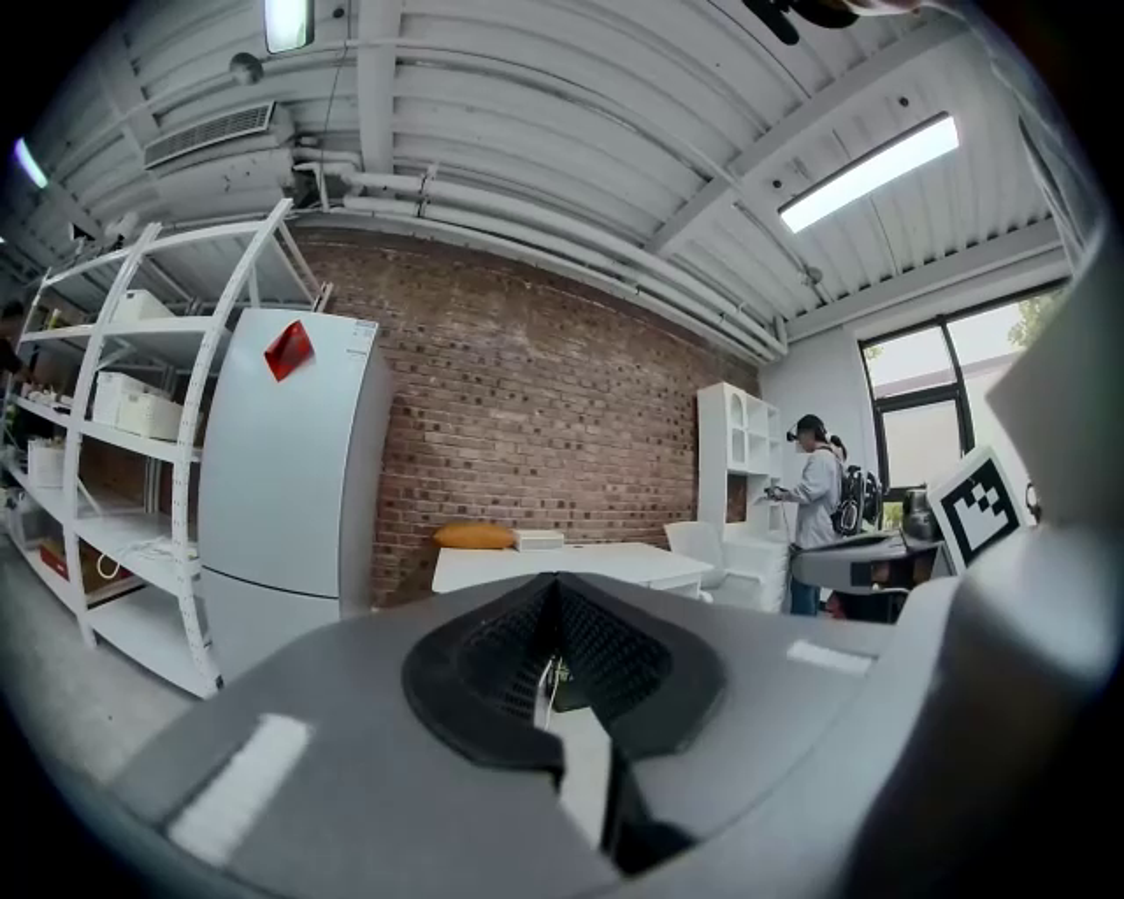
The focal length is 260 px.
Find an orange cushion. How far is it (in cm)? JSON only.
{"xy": [466, 534], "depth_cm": 115.7}
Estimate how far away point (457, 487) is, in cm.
132.5
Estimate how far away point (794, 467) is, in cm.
217.7
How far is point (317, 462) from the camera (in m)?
0.60
